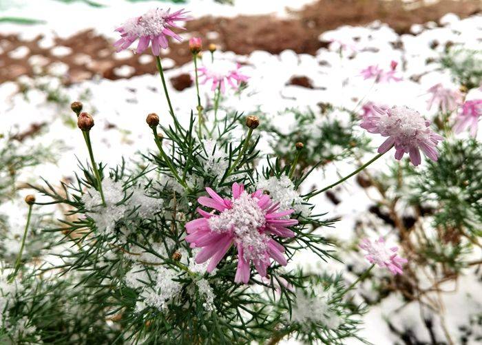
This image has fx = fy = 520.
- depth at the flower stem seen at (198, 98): 11.2 inches
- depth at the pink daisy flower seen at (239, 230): 8.7 inches
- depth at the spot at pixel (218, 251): 8.8 inches
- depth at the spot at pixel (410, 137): 9.5 inches
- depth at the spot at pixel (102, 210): 10.3 inches
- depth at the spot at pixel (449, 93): 16.1 inches
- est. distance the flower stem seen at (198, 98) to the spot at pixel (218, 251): 3.8 inches
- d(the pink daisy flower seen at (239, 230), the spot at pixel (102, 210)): 3.2 inches
